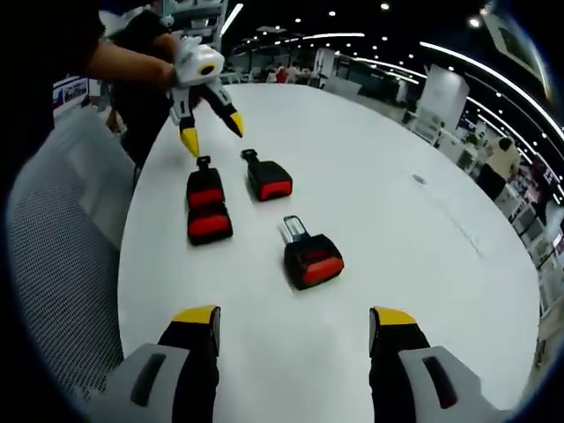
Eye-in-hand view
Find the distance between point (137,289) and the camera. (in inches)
5.8 in

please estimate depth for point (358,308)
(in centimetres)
17.2 cm

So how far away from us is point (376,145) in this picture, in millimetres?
511 mm

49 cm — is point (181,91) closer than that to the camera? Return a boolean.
true

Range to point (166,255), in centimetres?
18.7 cm

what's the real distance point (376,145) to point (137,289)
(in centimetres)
65.5 cm

